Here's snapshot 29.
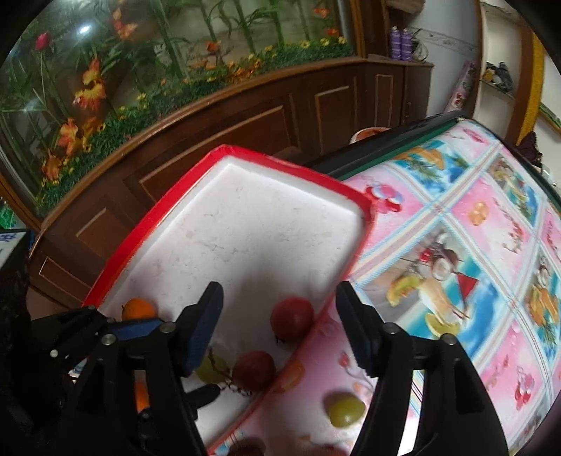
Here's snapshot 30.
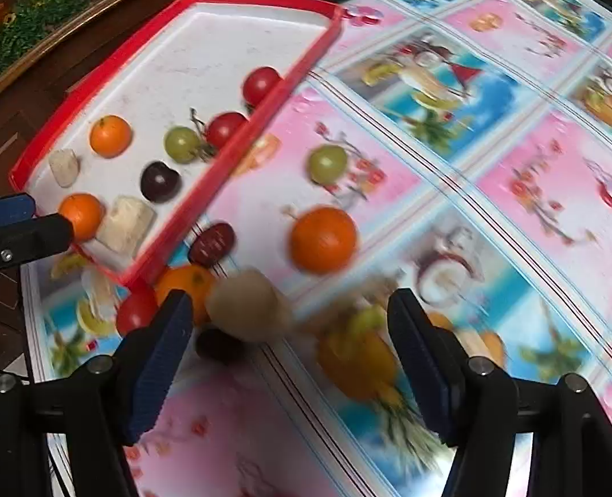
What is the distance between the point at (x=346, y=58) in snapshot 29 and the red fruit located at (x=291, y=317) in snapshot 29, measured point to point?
1168 millimetres
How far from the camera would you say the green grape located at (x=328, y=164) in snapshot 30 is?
202 millimetres
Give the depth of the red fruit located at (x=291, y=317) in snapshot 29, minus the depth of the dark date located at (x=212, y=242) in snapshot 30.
-59 millimetres
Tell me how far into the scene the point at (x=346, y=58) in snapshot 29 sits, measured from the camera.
776 millimetres
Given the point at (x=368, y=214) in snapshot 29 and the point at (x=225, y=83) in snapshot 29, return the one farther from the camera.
the point at (x=225, y=83) in snapshot 29
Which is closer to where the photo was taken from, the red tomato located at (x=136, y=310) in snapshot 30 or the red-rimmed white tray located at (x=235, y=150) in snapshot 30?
the red tomato
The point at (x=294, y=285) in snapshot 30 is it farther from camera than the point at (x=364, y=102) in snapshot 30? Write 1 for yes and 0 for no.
0
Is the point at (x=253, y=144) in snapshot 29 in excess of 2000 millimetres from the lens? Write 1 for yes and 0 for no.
0
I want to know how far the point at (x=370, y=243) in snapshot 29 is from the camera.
185 millimetres
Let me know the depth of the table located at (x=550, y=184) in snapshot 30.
186 millimetres
